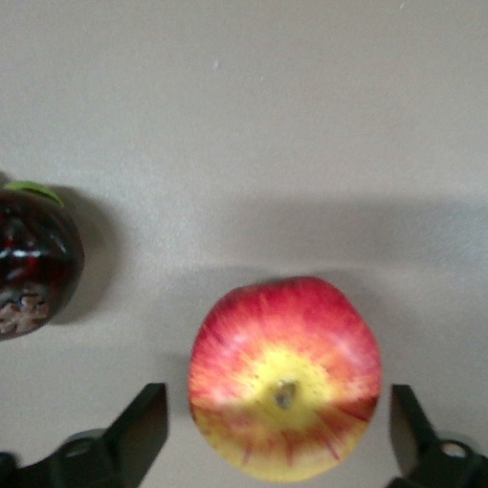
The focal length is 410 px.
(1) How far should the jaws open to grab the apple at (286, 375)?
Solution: About 0.066 metres.
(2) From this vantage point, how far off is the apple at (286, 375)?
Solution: 0.131 metres or so.
